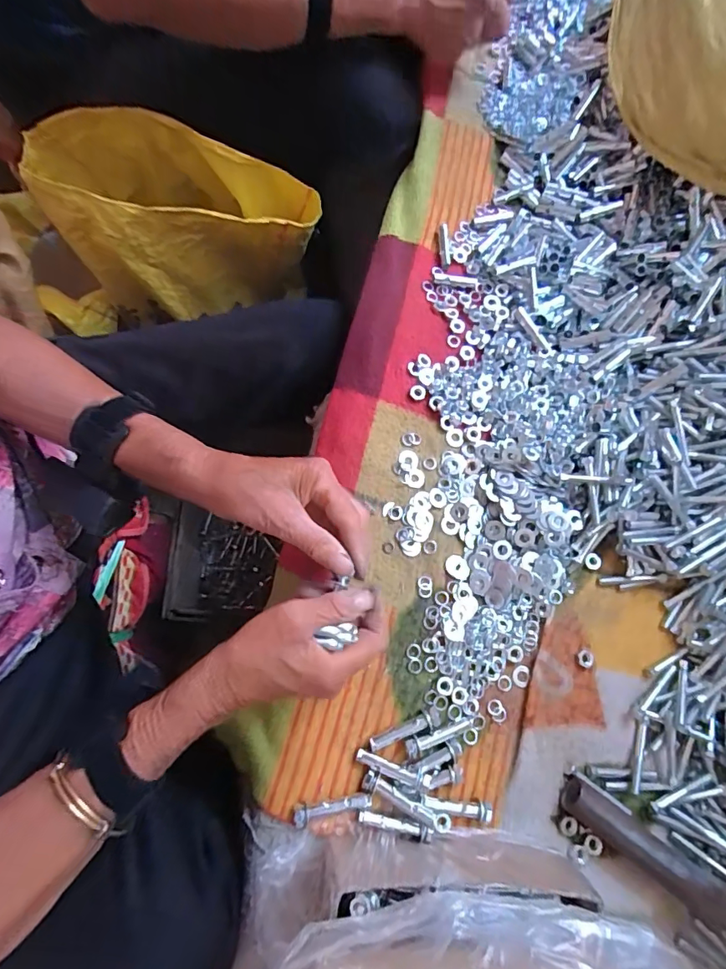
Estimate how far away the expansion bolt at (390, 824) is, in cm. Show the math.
Edges: (357, 815), (431, 836)
True size ≈ 5.7 cm
Size in pixels = √((431 - 357)² + (836 - 815)²) = 77 px
Focal length ≈ 480 px
Depth = focal length × true size / size in pixels = 480 × 5.7 / 77 = 35.5 cm
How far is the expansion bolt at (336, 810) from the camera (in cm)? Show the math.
Edges: (292, 819), (371, 796)
True size ≈ 6.0 cm
Size in pixels = √((371 - 292)² + (819 - 796)²) = 82 px
Depth = focal length × true size / size in pixels = 480 × 6.0 / 82 = 35.1 cm
